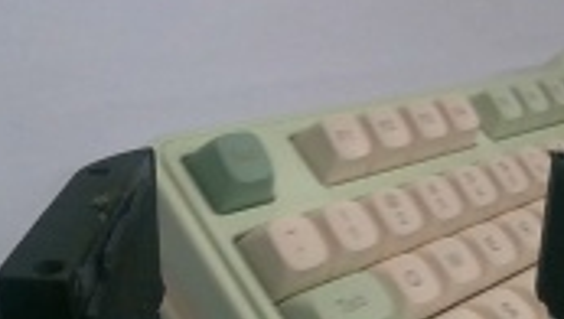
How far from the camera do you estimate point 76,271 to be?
7.0 cm

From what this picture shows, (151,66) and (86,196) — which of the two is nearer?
(86,196)

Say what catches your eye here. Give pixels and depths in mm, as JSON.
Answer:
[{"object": "keyboard", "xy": [438, 291], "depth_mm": 182}]

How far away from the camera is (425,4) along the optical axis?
39.5cm

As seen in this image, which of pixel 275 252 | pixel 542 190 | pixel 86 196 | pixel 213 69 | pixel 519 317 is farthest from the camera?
pixel 213 69

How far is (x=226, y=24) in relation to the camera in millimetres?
301

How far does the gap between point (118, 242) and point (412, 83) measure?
261 millimetres

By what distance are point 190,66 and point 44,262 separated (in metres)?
0.20

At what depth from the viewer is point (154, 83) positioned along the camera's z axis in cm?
25.3

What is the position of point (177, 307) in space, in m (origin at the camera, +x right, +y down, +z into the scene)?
(-0.026, 0.037, 0.177)

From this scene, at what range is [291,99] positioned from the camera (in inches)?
10.95

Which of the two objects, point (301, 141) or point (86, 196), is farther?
point (301, 141)

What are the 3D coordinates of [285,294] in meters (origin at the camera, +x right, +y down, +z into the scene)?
(0.001, 0.032, 0.165)

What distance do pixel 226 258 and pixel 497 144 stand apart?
127 millimetres

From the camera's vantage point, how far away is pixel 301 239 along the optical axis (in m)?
0.17

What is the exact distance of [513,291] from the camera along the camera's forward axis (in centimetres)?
19.7

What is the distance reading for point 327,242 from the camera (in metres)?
0.18

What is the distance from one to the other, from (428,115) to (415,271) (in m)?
0.07
